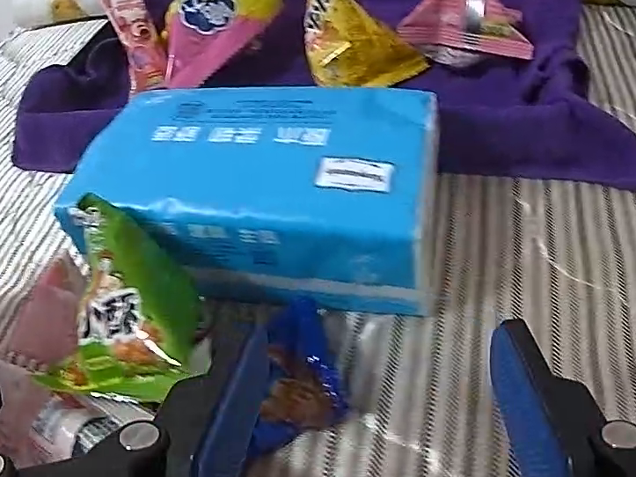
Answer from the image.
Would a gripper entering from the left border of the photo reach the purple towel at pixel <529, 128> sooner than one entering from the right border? no
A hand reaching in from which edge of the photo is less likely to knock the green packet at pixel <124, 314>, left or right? right
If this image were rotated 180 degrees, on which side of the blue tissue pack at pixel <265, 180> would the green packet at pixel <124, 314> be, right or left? right
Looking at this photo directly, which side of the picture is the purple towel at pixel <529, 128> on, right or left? right
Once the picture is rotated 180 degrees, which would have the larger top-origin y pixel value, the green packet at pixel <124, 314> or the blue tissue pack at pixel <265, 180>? the blue tissue pack
